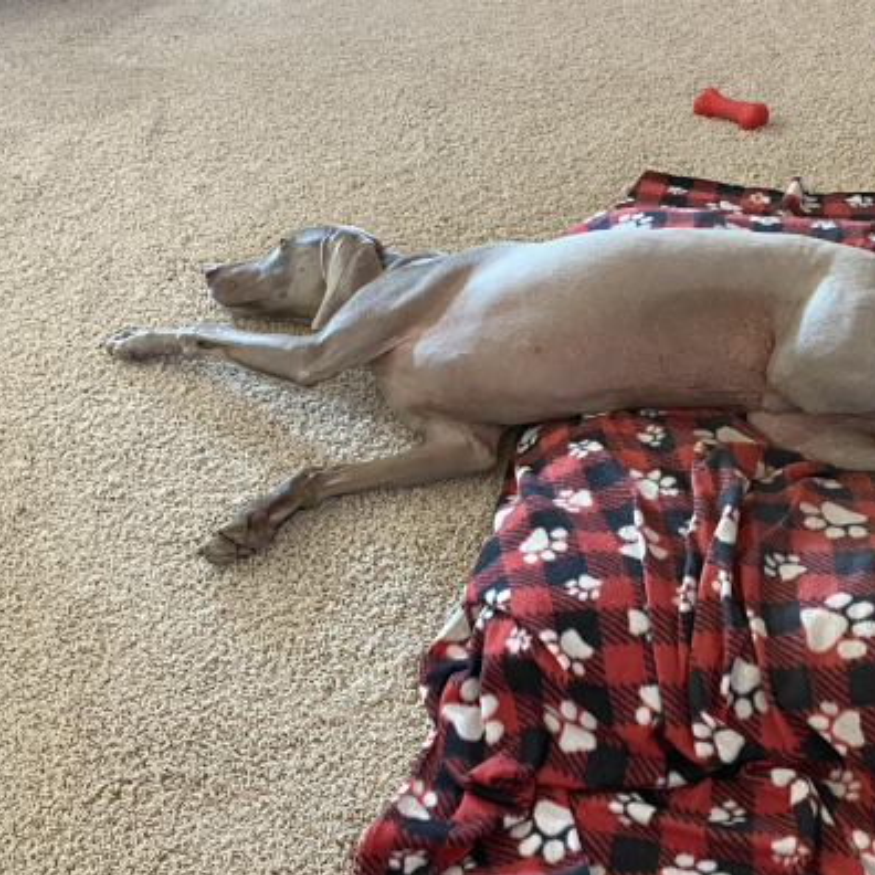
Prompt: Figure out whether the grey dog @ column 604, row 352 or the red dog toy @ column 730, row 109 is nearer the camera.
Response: Between the red dog toy @ column 730, row 109 and the grey dog @ column 604, row 352, the one that comes first in depth is the grey dog.

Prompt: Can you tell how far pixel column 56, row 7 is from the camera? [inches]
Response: In camera coordinates, pixel column 56, row 7 has a depth of 125.7 inches.

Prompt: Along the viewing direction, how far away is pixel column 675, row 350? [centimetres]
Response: From where the picture was taken, pixel column 675, row 350 is about 203.2 centimetres away.

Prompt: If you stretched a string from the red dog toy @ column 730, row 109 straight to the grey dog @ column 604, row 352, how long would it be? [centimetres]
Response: The Euclidean distance from the red dog toy @ column 730, row 109 to the grey dog @ column 604, row 352 measures 91.1 centimetres.

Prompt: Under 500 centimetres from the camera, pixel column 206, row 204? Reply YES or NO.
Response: YES.

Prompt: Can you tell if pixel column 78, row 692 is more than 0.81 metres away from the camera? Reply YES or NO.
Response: YES.

